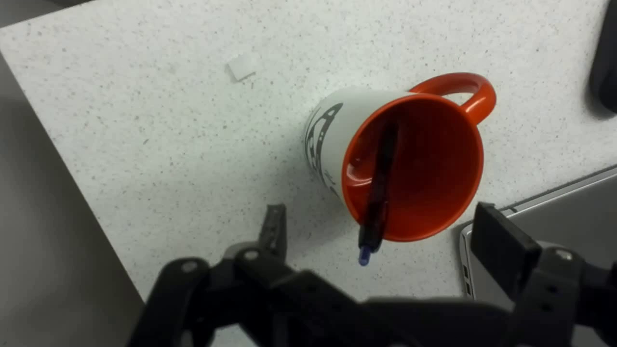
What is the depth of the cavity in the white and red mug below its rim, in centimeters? 9.0 cm.
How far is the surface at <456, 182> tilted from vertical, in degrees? 5 deg.
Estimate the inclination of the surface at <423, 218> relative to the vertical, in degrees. 2 deg.
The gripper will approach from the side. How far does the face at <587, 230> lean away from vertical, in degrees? 88 deg.
